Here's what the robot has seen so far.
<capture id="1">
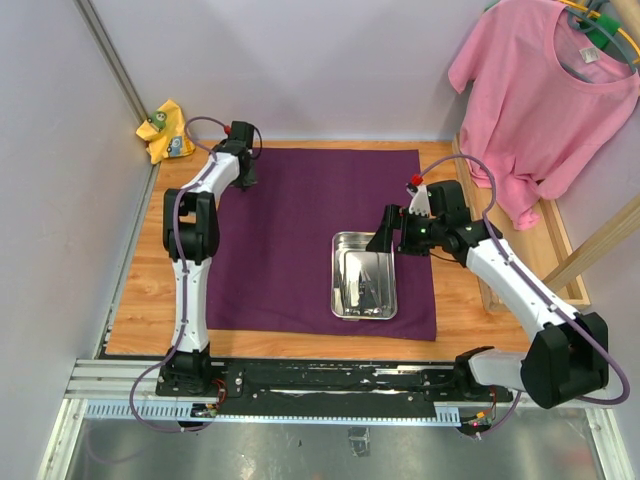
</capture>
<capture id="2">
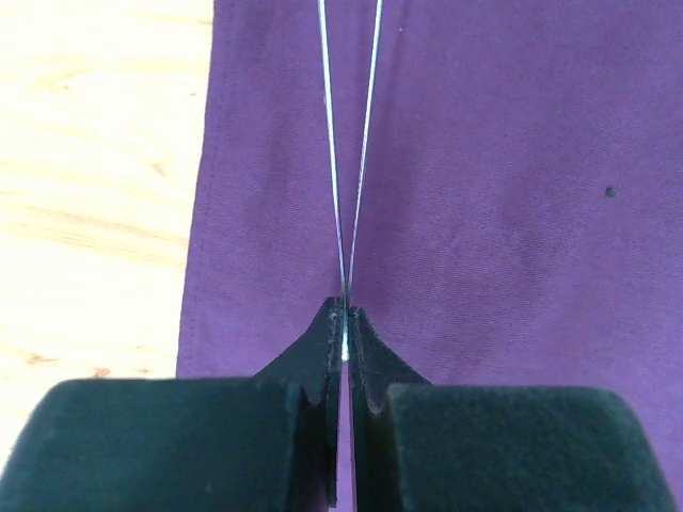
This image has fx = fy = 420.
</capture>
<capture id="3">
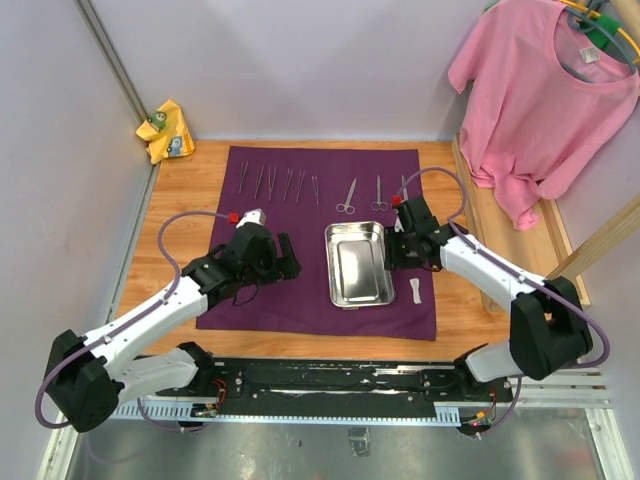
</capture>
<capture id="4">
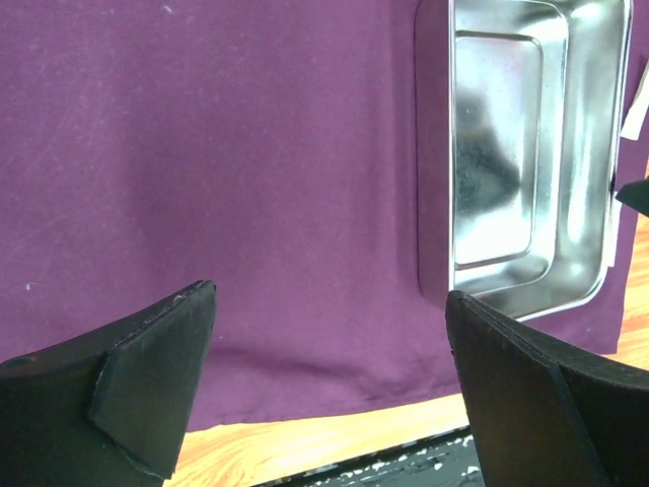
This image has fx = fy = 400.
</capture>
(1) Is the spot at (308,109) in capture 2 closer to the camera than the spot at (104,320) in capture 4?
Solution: Yes
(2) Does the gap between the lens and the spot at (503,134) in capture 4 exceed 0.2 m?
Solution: Yes
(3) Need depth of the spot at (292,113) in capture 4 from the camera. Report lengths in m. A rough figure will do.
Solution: Approx. 0.24 m
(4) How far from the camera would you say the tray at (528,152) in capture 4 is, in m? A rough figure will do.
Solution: Approx. 0.32 m
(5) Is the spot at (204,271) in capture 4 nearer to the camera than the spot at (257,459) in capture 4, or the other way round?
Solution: The spot at (204,271) in capture 4
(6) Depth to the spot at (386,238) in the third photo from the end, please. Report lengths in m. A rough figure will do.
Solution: Approx. 0.15 m
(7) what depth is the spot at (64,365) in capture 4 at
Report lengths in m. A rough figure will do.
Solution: Approx. 0.07 m
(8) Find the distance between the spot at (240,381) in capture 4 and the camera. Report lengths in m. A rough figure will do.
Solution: Approx. 0.24 m
